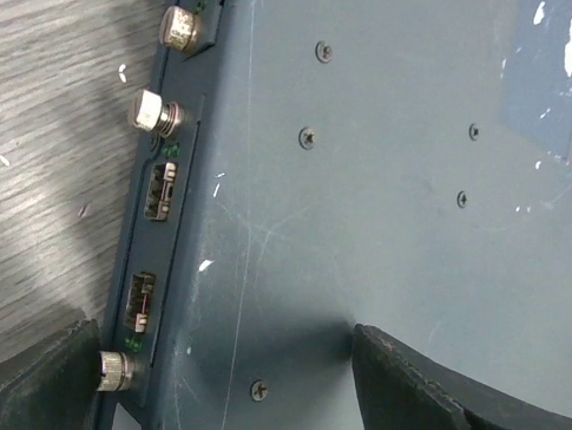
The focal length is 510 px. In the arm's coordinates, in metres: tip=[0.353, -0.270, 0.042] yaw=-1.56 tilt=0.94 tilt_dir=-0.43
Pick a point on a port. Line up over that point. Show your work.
Port: pixel (143, 281)
Where the gripper would land: (223, 331)
Offset right in the image ~ -0.024 m
Offset up in the image ~ 0.015 m
Image right, in the arm's axes = (cos(yaw), sin(yaw)) = (cos(-1.56), sin(-1.56)) = (0.011, -1.000)
Image up, in the arm's axes = (-sin(yaw), cos(yaw)) = (1.000, 0.011)
Move = offset right * image right + offset up * image up = -0.024 * (0.011, -1.000) + 0.015 * (1.000, 0.011) = (0.015, 0.024) m
New position = tip + move = (0.353, -0.270) + (0.015, 0.024) = (0.368, -0.246) m
Distance to move = sqrt(0.015**2 + 0.024**2) = 0.028 m
Lined up to begin with (within 0.02 m)? 0.028 >= 0.02, so no
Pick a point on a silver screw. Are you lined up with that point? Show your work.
Silver screw: pixel (258, 390)
Where the gripper would land: (223, 331)
Offset right in the image ~ 0.002 m
Offset up in the image ~ -0.014 m
Image right, in the arm's axes = (cos(yaw), sin(yaw)) = (cos(-1.56), sin(-1.56)) = (0.011, -1.000)
Image up, in the arm's axes = (-sin(yaw), cos(yaw)) = (1.000, 0.011)
Move = offset right * image right + offset up * image up = 0.002 * (0.011, -1.000) + (-0.014) * (1.000, 0.011) = (-0.014, -0.002) m
New position = tip + move = (0.353, -0.270) + (-0.014, -0.002) = (0.339, -0.272) m
Distance to move = sqrt((-0.014)**2 + (-0.002)**2) = 0.014 m
Lined up (within 0.02 m)? 0.014 < 0.02, so yes
